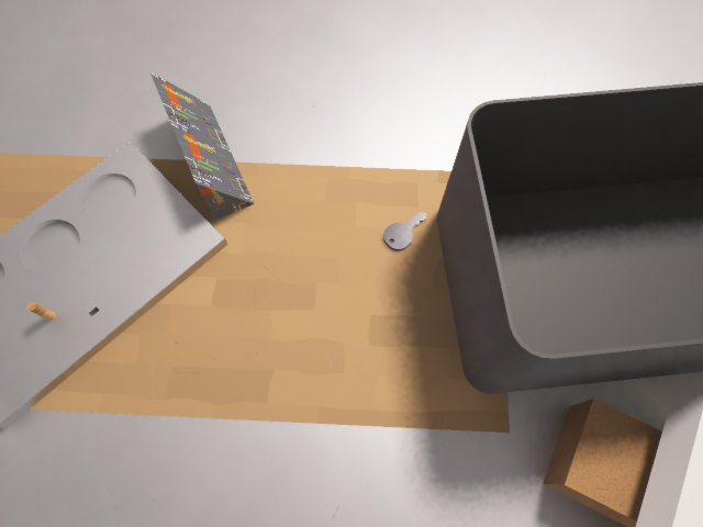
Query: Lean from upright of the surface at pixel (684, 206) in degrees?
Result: 90°.
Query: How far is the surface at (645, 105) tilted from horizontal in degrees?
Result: 90°.
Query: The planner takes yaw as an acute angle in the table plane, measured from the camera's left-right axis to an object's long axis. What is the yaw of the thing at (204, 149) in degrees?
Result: 65°.
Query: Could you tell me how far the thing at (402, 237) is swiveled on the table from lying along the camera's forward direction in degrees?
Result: 49°.
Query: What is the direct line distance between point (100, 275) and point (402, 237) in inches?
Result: 9.5 inches.
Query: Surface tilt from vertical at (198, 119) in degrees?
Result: 30°.
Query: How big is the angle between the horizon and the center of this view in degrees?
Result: 69°.
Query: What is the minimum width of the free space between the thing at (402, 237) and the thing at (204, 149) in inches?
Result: 4.4 inches.
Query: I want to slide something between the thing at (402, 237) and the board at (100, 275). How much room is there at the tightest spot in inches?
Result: 5.0 inches.
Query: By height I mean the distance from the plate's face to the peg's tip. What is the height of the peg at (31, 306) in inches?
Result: 1.1 inches.
